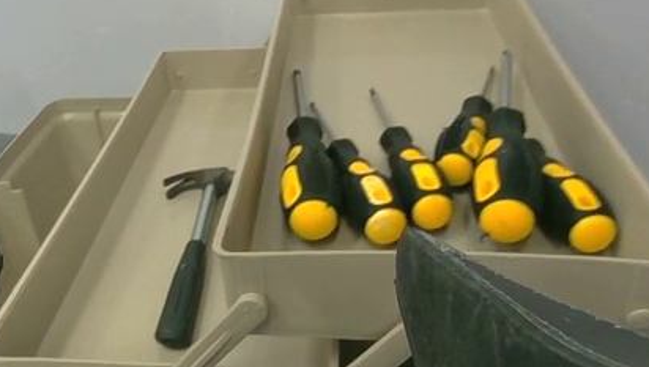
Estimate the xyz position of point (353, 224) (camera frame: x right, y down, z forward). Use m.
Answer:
(0.012, 0.019, 0.326)

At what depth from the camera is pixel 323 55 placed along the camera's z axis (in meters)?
0.511

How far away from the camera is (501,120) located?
36.4cm

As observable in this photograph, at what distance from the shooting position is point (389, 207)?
30.9cm

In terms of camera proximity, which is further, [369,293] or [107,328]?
[107,328]

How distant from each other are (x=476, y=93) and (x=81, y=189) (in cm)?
25.6

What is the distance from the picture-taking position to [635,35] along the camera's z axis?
1.930 ft

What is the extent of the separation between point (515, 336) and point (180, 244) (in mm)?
350

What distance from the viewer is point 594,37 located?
23.53 inches

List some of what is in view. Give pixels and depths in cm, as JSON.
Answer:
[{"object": "toolbox", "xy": [419, 8], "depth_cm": 58.1}]

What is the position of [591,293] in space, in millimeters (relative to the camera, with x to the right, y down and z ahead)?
(91, 38, 257)

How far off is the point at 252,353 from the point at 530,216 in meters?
0.136

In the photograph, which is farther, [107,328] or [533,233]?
[107,328]

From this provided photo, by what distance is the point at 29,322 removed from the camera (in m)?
0.340

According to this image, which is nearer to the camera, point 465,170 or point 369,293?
point 369,293

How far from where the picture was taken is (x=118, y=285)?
39.8 centimetres

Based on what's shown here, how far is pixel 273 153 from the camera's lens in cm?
37.1

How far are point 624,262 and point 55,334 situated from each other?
0.905ft
